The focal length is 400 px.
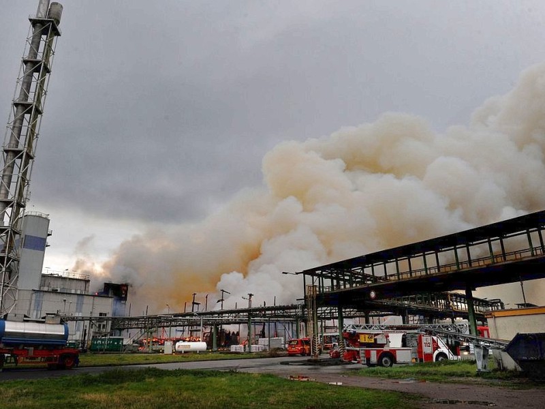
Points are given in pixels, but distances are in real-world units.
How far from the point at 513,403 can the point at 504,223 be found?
2539 centimetres

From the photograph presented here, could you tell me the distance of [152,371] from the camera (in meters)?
19.4

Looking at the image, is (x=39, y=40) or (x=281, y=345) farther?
(x=281, y=345)

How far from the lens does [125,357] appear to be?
39.5 m

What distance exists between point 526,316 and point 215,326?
50.0 meters

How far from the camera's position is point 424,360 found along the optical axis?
27062mm

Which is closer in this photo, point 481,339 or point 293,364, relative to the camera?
point 481,339

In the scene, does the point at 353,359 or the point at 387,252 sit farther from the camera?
the point at 387,252

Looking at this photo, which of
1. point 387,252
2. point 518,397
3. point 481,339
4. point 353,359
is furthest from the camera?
point 387,252

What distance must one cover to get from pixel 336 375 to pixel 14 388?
1417cm

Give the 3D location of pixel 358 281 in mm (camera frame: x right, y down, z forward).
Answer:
(12432, 11056, 57875)

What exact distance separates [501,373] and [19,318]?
94.5 ft

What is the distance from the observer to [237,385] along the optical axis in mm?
14547

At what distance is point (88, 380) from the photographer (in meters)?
15.4

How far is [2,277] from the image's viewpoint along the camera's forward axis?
41688 mm

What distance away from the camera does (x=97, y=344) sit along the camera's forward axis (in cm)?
6028

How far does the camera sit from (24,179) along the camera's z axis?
145 feet

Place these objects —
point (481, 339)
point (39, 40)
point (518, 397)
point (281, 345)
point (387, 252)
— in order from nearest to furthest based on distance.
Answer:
point (518, 397), point (481, 339), point (387, 252), point (39, 40), point (281, 345)

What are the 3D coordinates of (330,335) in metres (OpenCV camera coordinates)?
(9.79, 22.19, 68.25)

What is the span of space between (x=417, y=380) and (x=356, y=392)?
20.6 ft

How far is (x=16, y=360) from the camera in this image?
24766 mm

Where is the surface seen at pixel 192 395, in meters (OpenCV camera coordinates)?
(-2.42, 5.76, 12.13)

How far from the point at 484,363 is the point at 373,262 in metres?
25.6
